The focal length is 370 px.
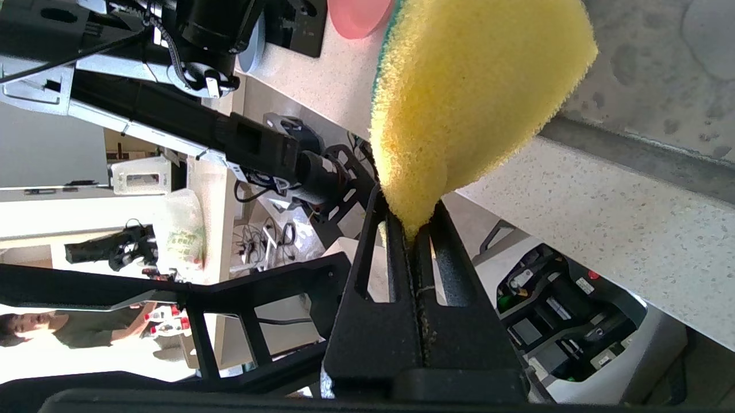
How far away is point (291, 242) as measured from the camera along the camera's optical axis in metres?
2.866

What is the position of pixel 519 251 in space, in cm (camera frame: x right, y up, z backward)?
(45.8, -13.4, -111.8)

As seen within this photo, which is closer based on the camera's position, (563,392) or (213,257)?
(563,392)

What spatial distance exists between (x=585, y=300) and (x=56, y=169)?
1918 mm

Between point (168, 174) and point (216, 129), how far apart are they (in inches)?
63.88

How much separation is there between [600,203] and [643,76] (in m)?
0.167

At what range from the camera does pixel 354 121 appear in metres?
0.673

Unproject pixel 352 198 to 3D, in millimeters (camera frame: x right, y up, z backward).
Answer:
(-31, 17, -683)

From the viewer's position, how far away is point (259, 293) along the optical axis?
32.0cm

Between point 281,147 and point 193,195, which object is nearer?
point 281,147

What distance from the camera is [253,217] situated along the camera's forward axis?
3.454 m

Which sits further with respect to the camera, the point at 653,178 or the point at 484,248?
the point at 484,248

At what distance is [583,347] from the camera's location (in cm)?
107.5

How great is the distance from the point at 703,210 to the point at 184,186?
2.074 meters

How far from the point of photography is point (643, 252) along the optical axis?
13.03 inches

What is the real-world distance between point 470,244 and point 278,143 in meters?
0.891

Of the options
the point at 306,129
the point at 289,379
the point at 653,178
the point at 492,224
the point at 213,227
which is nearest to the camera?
the point at 289,379

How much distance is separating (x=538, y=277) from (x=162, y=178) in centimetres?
179.1

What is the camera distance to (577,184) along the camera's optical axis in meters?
0.375

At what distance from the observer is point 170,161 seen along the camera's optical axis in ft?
6.193

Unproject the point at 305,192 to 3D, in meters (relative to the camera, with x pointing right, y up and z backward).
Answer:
(-0.113, 0.027, -0.652)

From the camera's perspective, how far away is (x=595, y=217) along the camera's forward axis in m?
0.362

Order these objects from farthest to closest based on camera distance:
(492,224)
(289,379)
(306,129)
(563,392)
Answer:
1. (306,129)
2. (492,224)
3. (563,392)
4. (289,379)
